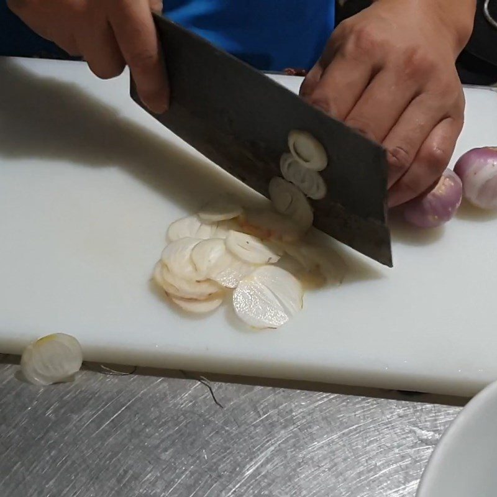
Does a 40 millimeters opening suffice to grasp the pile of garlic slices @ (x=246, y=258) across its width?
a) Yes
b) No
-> b)
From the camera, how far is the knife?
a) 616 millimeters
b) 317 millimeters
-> a)
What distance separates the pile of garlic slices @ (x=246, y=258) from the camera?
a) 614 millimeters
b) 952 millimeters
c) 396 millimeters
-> a)
